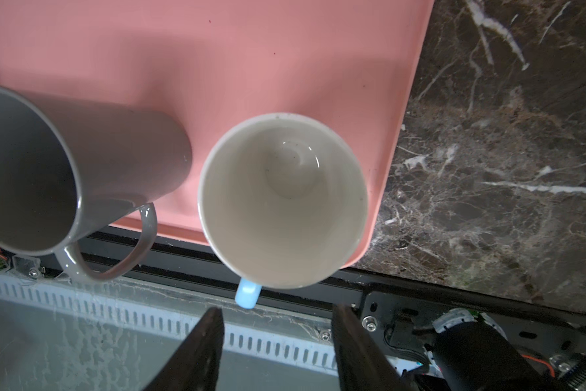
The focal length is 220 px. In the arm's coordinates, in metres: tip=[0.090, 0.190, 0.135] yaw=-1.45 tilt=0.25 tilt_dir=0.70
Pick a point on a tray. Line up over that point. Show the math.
Tray: pixel (216, 59)
Spot straight below the gripper: (282, 284)
Offset right in the picture ≈ -0.069 m
Offset up in the picture ≈ 0.127 m
Picture right, in the arm's axes = (cos(yaw), sin(yaw)) = (cos(-1.45), sin(-1.45)) = (0.121, -0.993)
Picture up, in the arm's axes = (-sin(yaw), cos(yaw)) = (0.993, 0.121)
Move = offset right × picture right + offset up × picture up = -0.069 × (0.121, -0.993) + 0.127 × (0.993, 0.121) = (0.118, 0.084) m
Goal = tip + move = (0.090, 0.190) + (0.118, 0.084) = (0.208, 0.274) m
Distance to move = √(0.118² + 0.084²) = 0.145 m
Lined up already (within 0.02 m)? 0.145 ≥ 0.02, so no
